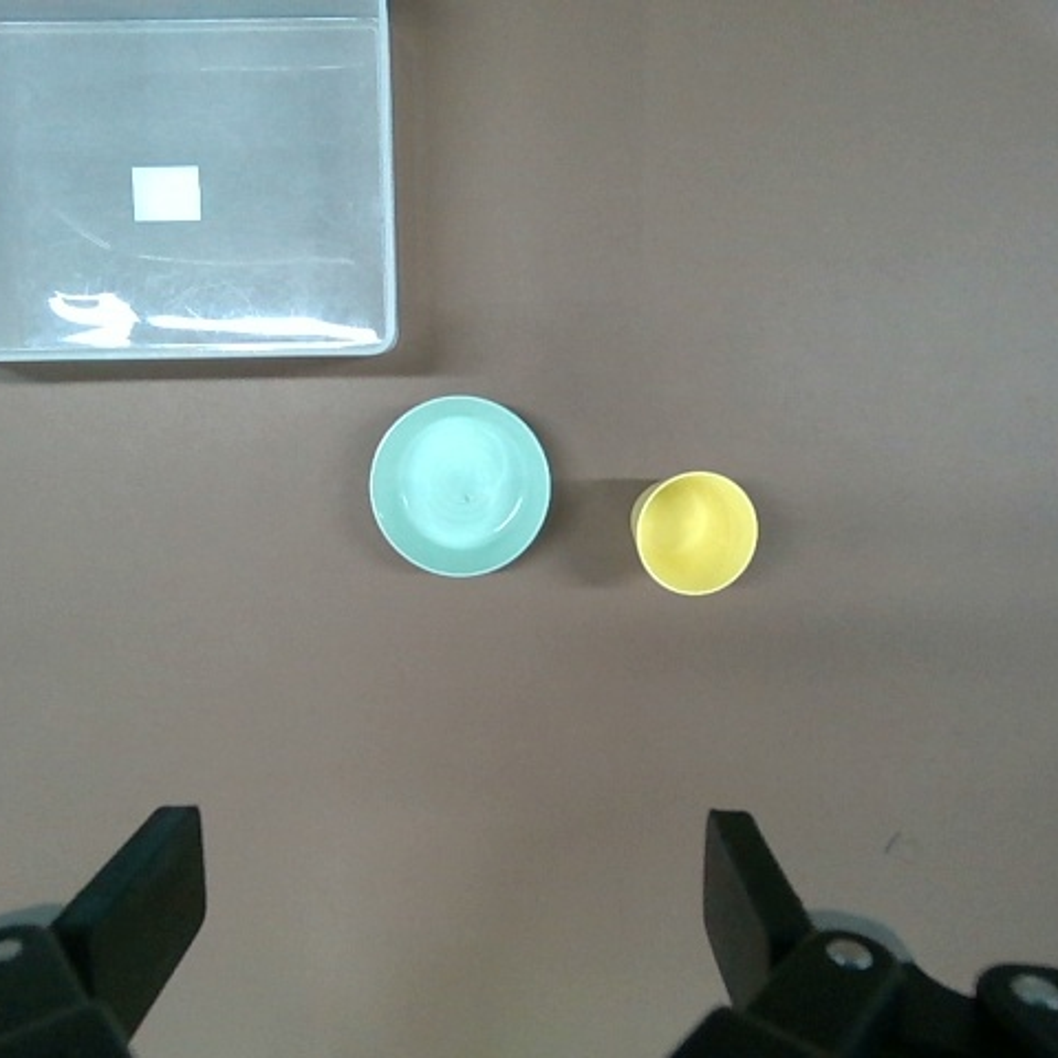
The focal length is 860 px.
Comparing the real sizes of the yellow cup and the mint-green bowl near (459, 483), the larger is the mint-green bowl.
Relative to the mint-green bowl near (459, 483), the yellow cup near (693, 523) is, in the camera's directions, 161 millimetres right, 28 millimetres down and 18 millimetres back.
